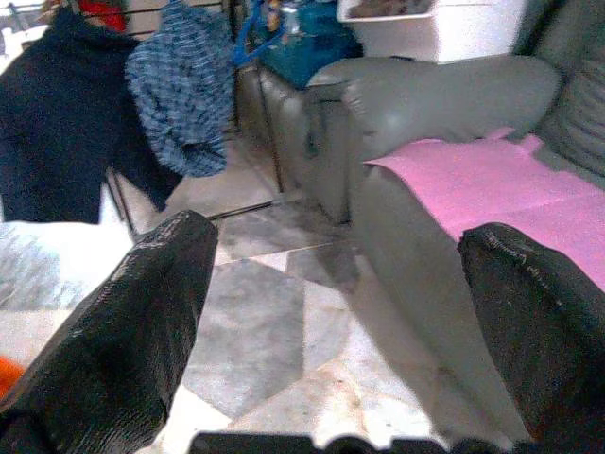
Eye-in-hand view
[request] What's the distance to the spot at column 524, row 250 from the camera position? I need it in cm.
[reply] The camera is 7.9 centimetres from the spot at column 524, row 250.
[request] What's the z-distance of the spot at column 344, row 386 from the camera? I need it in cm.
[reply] The spot at column 344, row 386 sits about 90.2 centimetres away.
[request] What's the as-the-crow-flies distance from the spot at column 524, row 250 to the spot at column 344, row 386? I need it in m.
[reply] ~0.908 metres
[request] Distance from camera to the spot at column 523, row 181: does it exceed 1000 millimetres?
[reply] No.
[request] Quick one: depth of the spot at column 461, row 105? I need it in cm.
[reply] I'd say 91.3 centimetres.
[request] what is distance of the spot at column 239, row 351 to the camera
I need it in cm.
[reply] Somewhere near 98.4 centimetres.
